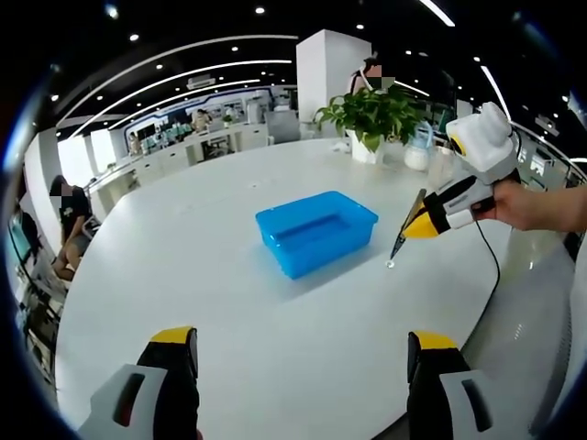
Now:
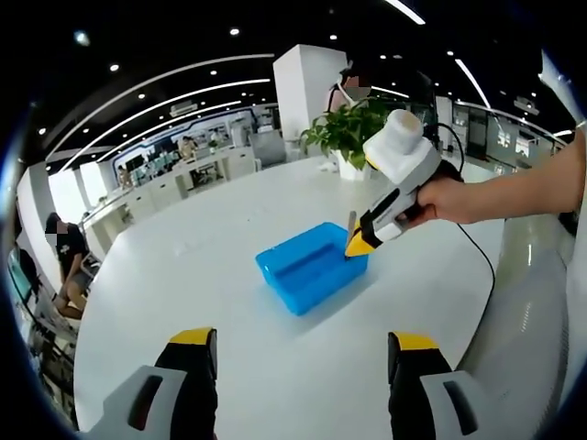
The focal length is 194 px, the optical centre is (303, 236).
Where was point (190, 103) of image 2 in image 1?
[208, 77]
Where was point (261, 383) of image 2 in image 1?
[243, 346]
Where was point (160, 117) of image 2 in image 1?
[177, 89]
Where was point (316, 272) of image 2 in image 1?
[317, 239]
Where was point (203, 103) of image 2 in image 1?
[221, 78]
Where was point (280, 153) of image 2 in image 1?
[294, 133]
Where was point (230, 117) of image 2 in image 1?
[247, 95]
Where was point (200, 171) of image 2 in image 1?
[212, 144]
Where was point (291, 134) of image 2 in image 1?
[307, 116]
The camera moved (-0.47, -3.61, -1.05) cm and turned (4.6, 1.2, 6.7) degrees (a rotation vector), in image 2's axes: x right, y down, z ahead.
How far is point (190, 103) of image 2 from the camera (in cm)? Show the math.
Match in image 1: (208, 77)
Lens distortion: too large to triangulate
Estimated depth ≈ 348.1 cm
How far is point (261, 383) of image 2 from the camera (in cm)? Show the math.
Match in image 1: (243, 346)
Lens distortion: too large to triangulate
Estimated depth ≈ 19.1 cm
